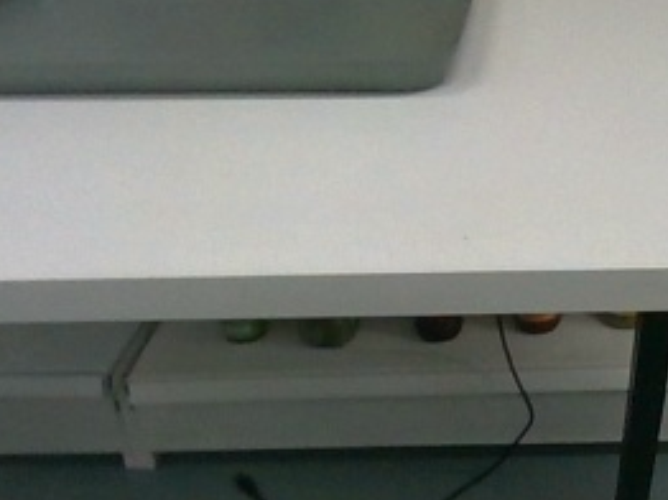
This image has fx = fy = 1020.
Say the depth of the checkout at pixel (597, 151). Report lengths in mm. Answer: 507 mm
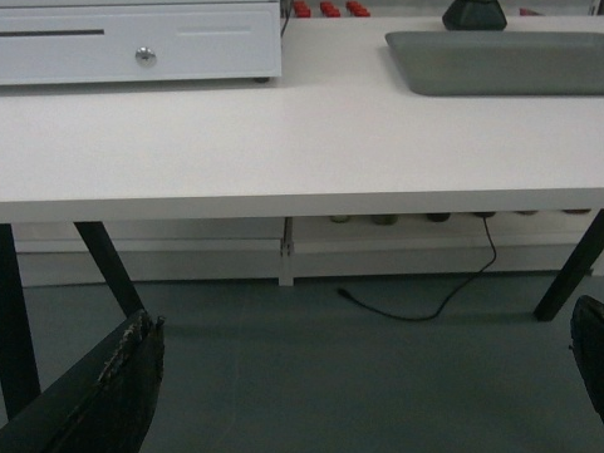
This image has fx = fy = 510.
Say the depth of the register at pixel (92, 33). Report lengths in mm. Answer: 560 mm
